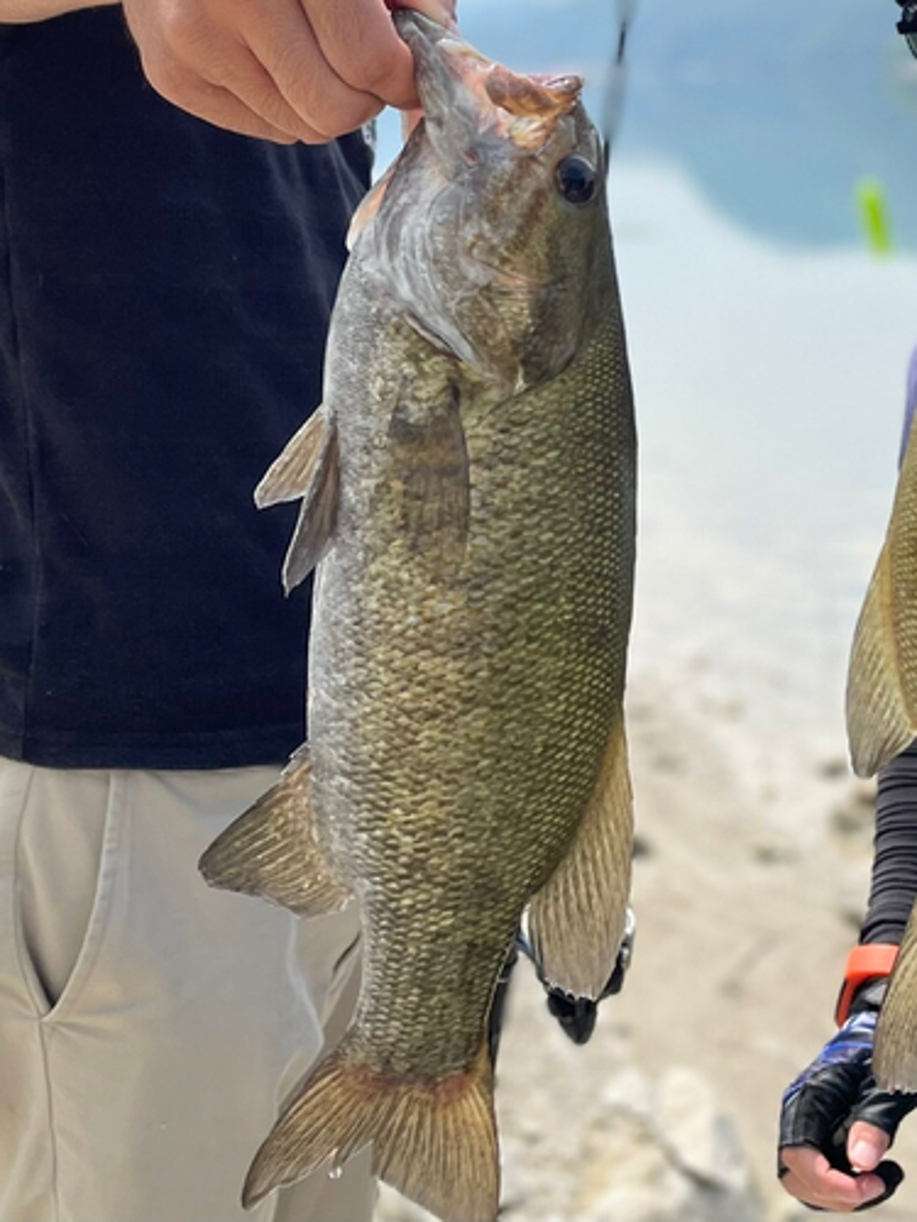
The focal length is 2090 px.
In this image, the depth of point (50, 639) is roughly 87.0 centimetres.
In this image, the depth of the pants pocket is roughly 88.2 centimetres.
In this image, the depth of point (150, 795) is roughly 89.2 centimetres.
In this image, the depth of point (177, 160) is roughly 86.9 centimetres.
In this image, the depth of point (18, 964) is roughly 86.6 centimetres.
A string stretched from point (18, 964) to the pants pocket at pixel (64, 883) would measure 3.9 centimetres.
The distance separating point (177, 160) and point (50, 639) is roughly 20.7 centimetres.
